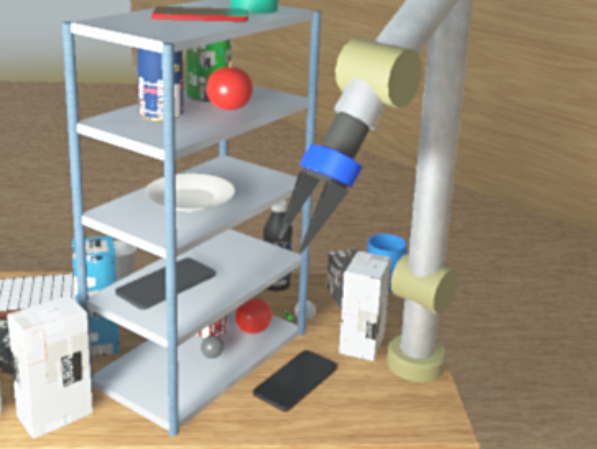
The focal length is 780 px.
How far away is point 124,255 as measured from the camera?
150.5 cm

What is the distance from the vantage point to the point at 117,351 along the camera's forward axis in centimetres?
138.1

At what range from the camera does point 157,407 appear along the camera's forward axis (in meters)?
1.243

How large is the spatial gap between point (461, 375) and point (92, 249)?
5.476 feet

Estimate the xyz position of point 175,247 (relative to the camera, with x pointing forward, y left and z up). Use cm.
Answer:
(107.1, 16.9, -3.0)

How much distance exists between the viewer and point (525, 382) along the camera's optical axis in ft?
8.649

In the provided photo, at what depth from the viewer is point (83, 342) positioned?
1181mm

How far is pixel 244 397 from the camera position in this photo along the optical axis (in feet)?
4.241

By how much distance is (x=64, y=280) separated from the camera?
5.134 feet

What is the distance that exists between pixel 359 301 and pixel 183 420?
351 mm

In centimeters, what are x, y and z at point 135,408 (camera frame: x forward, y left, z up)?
(124.9, 25.4, -28.4)

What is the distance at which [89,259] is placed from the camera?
4.237 feet

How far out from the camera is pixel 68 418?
121.5cm

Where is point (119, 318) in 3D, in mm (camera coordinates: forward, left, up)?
(1198, 272, -140)
